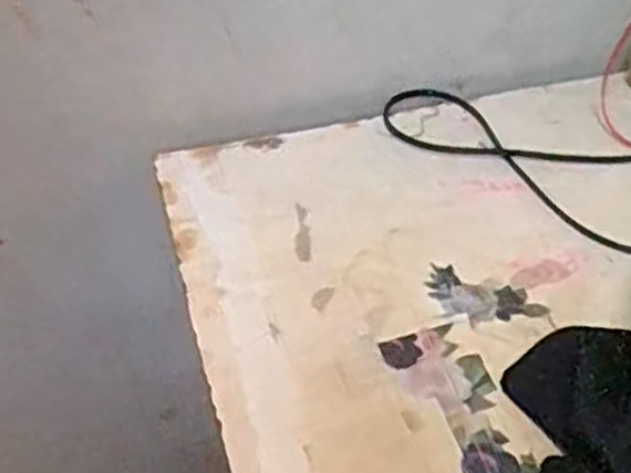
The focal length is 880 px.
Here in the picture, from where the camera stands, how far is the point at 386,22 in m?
0.512

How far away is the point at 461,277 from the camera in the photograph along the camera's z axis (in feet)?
1.493

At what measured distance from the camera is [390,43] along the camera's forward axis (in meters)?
0.519

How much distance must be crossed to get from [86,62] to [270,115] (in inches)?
4.22

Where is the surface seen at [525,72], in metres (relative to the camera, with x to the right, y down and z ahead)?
(0.134, -0.105, 0.555)

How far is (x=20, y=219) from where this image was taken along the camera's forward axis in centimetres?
54.1

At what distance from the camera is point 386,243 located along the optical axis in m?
0.475

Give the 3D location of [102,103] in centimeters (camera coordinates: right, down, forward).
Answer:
(-11.8, -7.4, 50.3)

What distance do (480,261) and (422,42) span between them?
0.145 metres

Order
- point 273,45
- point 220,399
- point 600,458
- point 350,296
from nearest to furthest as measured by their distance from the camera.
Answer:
point 600,458
point 220,399
point 350,296
point 273,45

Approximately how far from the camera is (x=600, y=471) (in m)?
0.351

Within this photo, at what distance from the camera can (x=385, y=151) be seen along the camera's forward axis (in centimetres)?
52.0

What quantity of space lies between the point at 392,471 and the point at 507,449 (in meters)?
0.054

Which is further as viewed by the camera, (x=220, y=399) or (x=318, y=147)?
(x=318, y=147)

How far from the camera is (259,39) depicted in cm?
49.8

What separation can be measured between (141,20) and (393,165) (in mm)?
159

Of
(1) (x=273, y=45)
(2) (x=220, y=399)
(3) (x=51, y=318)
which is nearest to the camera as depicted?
(2) (x=220, y=399)

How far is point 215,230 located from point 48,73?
0.394 feet

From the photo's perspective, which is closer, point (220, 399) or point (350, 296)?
point (220, 399)

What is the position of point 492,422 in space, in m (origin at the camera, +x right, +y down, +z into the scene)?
(0.081, 0.086, 0.398)

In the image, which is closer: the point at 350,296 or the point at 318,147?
the point at 350,296

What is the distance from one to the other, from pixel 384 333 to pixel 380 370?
0.023 m

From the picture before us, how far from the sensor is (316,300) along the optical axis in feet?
1.477
